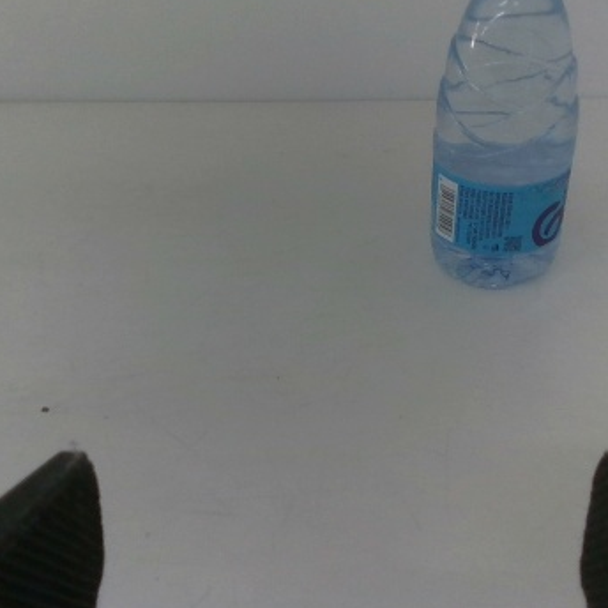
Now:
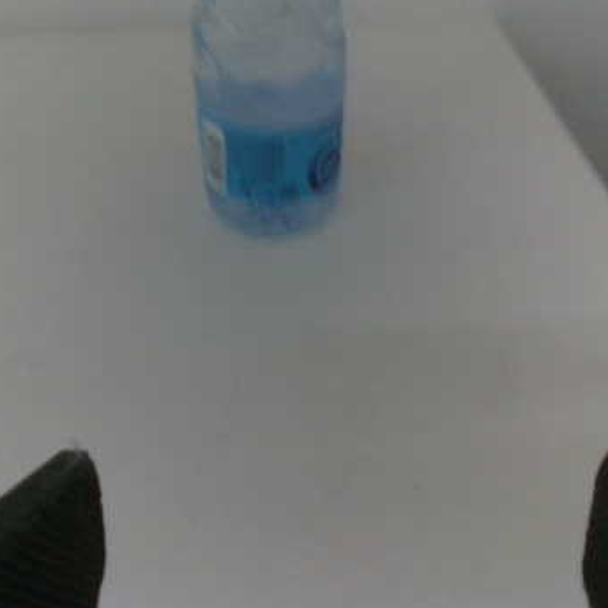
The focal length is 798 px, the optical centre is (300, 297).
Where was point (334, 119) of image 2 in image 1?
[565, 180]
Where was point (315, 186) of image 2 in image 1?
[538, 243]
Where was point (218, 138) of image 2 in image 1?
[451, 194]
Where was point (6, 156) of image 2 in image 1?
[249, 207]
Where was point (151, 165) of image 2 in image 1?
[376, 220]
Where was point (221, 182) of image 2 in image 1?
[449, 235]
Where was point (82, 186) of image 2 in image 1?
[314, 235]
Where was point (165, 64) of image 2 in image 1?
[390, 135]
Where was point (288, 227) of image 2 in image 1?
[507, 280]
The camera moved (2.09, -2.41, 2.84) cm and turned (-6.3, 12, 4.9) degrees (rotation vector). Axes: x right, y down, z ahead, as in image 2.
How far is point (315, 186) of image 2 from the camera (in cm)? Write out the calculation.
Match in image 1: (538, 243)
Lens distortion: small
Corrected for the turn = (538, 243) rotated by (6.3, -12, -4.9) degrees = (357, 145)
Parallax in x = 357 − 315 = 42 px
Pixels from centre = 357 − 300 = 57 px
Depth = (focal length × move right − pixels from centre × move ahead) / parallax = (798 × 2.09 − 57 × 2.84) / 42 = (1667.82 − 161.88) / 42 = 1505.94 / 42 = 35.9 cm
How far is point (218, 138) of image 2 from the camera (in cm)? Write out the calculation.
Match in image 1: (451, 194)
Lens distortion: small
Corrected for the turn = (451, 194) rotated by (6.3, -12, -4.9) degrees = (270, 100)
Parallax in x = 270 − 218 = 52 px
Pixels from centre = 270 − 300 = -30 px
Depth = (focal length × move right − pixels from centre × move ahead) / parallax = (798 × 2.09 − (-30) × 2.84) / 52 = (1667.82 − (-85.2)) / 52 = 1753.02 / 52 = 33.7 cm
